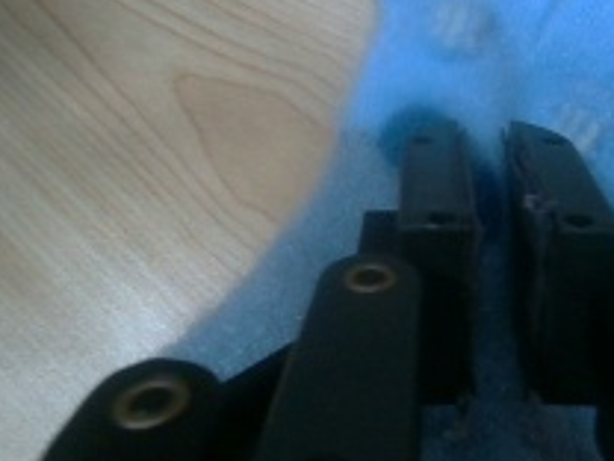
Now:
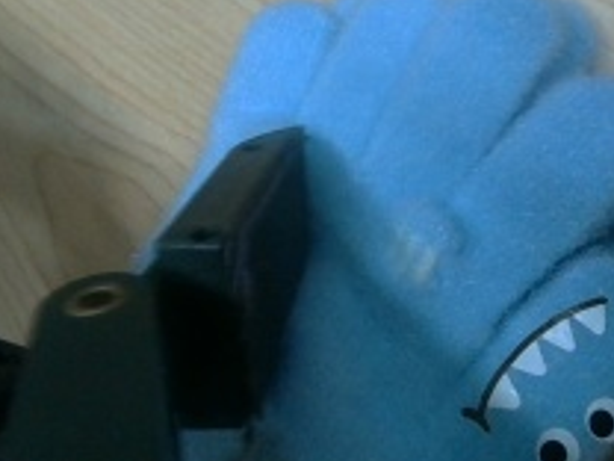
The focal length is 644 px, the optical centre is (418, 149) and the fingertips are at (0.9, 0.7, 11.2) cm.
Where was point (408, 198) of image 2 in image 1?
[577, 79]
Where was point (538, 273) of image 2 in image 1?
out of view
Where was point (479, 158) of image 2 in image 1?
out of view
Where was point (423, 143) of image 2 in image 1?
[592, 32]
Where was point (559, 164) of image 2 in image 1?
out of view
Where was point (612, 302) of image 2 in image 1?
out of view
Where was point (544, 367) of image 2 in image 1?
out of view
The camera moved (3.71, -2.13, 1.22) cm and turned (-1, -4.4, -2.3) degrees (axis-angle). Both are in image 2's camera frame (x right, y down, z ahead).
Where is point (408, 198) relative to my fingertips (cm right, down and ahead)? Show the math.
Same point in image 1: (577, 79)
Lens distortion: small
Without the rotation = (577, 79) rotated by (1, 4.4, 2.3) degrees = (634, 74)
Disparity in x = 634 - 408 = 226 px
Pixels from centre = 634 - 418 = 216 px
Depth = (focal length · move right - pixels from centre · move ahead) / disparity = (644 · 3.71 - 216 · 1.22) / 226 = (2389.24 - 263.52) / 226 = 2125.72 / 226 = 9.4 cm
Right of the camera = (x - centre x) · depth / focal length = (408 - 418) · 9.4 / 644 = -0.1 cm
Down from the camera = (y - centre y) · depth / focal length = (198 - 149) · 9.4 / 644 = 0.7 cm
Offset = (right, down, depth) - fingertips = (-0.1, 0.7, 9.4) - (0.9, 0.7, 11.2) = (-1.0, 0.0, -1.8) cm
Would closing now pinch that exact spot? yes
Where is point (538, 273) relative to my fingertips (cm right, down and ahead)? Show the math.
Same point in image 1: out of view, so can't triangulate
Depth by eye ≈ 9.8 cm
Right of the camera = (x - centre x) · depth / focal length = (538 - 418) · 9.8 / 644 = 1.8 cm
Down from the camera = (y - centre y) · depth / focal length = (273 - 149) · 9.8 / 644 = 1.9 cm
Offset = (right, down, depth) - fingertips = (1.8, 1.9, 9.8) - (0.9, 0.7, 11.2) = (0.9, 1.2, -1.4) cm
Would closing now pinch that exact spot? yes
